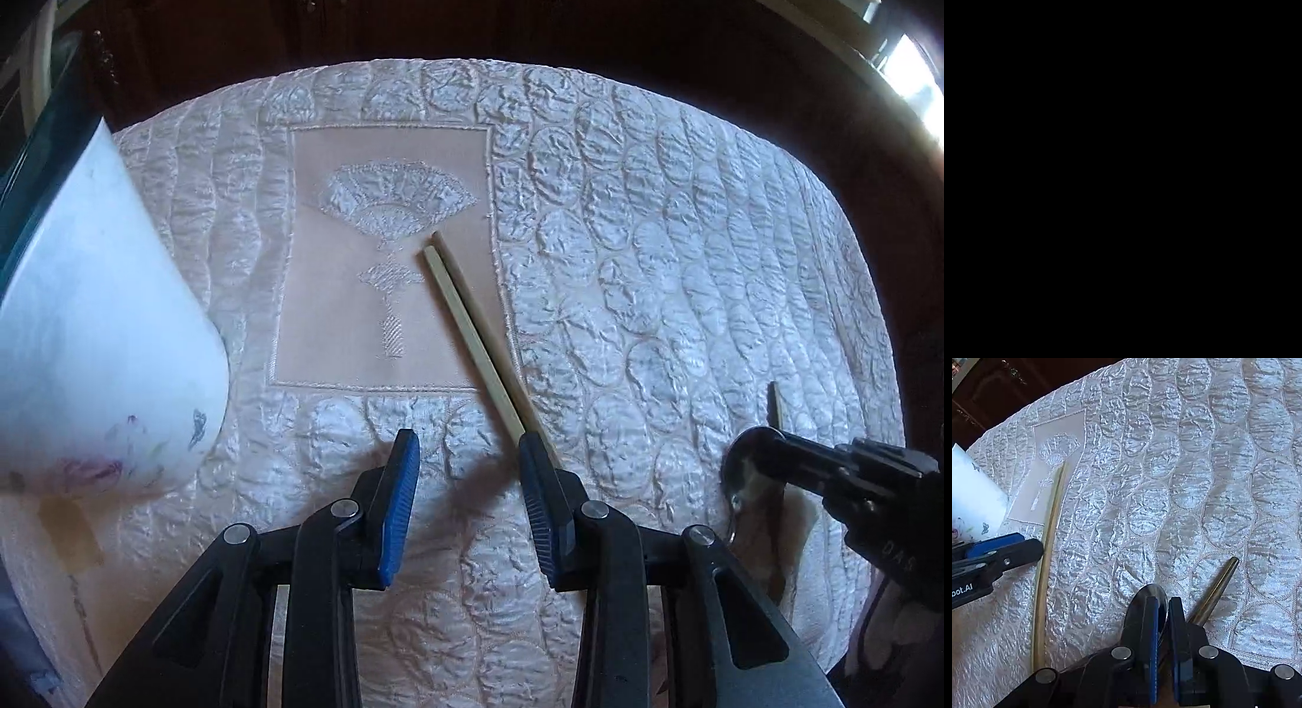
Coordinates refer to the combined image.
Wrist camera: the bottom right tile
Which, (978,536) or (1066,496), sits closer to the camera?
(1066,496)

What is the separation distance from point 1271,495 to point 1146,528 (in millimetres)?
83

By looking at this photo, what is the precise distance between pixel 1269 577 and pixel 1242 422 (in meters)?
0.110

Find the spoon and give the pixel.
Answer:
(1141,596)

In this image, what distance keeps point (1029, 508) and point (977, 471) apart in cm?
9.5

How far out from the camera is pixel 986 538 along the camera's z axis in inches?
10.73

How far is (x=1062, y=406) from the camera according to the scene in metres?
0.250

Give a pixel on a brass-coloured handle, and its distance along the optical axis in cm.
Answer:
(1214, 591), 11.7 cm

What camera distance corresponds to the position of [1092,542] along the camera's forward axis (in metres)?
0.179

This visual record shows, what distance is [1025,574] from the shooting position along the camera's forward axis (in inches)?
8.10

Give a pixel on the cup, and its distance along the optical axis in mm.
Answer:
(958, 500), 225 mm

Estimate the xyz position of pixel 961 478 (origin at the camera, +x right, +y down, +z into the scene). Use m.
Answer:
(-0.191, -0.062, 0.225)

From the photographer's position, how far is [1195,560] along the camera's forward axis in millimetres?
132

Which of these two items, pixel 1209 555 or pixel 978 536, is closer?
pixel 1209 555

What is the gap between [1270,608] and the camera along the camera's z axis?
0.098 m

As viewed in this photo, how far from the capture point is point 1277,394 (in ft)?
0.418

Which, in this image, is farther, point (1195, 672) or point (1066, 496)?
point (1066, 496)

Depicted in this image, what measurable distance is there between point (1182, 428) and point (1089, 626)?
0.159m

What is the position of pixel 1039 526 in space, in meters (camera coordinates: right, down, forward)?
(-0.086, -0.007, 0.225)

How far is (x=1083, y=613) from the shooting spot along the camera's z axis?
15.4 centimetres
